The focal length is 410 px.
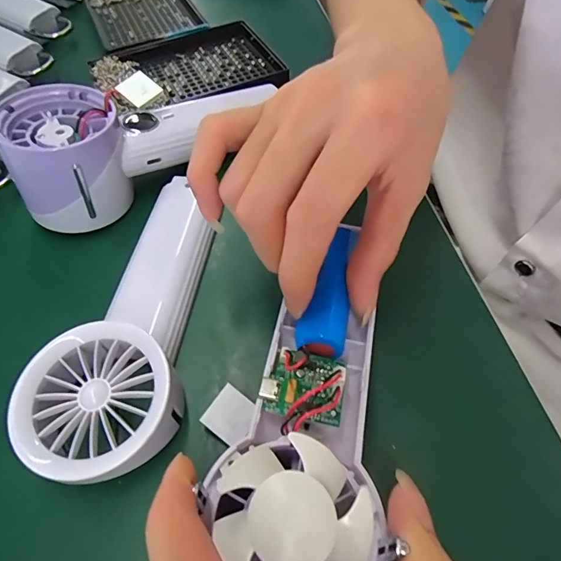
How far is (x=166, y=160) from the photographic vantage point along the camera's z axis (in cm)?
24.7

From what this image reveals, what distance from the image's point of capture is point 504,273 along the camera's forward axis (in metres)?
0.274

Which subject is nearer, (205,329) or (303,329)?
(303,329)

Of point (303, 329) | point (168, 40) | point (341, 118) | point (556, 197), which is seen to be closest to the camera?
point (341, 118)

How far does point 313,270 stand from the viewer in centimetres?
15.7

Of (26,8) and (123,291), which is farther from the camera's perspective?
(26,8)

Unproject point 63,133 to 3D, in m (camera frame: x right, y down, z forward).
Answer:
(-0.119, -0.081, 0.220)

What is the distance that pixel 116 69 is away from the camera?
0.306 meters

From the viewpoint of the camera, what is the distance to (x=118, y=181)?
0.234m

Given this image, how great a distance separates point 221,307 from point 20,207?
5.94 inches

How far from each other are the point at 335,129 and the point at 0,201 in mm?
227

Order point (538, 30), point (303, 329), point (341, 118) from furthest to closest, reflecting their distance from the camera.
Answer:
1. point (538, 30)
2. point (303, 329)
3. point (341, 118)

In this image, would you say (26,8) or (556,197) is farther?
(26,8)

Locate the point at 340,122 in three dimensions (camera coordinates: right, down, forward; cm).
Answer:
(2.1, -5.6, 14.4)

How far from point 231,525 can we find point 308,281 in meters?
0.085

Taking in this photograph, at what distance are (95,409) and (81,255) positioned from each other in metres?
0.114

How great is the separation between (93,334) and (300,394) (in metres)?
0.094

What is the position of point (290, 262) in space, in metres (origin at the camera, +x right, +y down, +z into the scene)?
(0.003, -0.007, 0.158)

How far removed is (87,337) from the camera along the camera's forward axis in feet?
0.589

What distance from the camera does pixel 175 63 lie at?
32.9 centimetres

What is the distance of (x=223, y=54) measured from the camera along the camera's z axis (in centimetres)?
33.6

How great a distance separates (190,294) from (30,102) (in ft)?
0.467

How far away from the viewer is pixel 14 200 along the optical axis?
25.8cm
